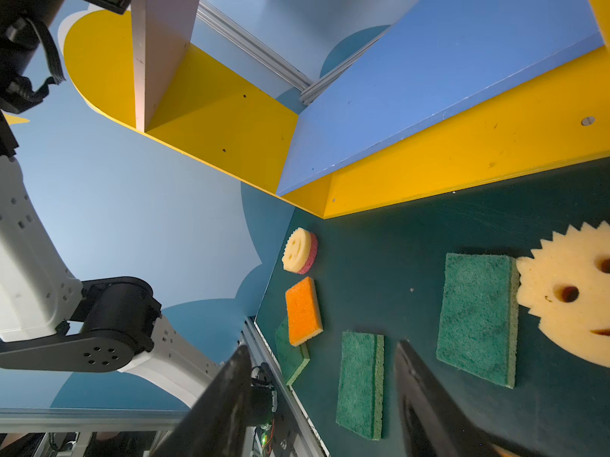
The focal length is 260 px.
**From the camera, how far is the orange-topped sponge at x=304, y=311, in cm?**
Roughly 52.5 cm.

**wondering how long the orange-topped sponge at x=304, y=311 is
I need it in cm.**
close to 11.3 cm

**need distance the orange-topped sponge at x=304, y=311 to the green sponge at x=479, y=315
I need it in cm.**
33.7 cm or so.

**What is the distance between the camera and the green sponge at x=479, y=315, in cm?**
The camera is 26.8 cm from the green sponge at x=479, y=315.

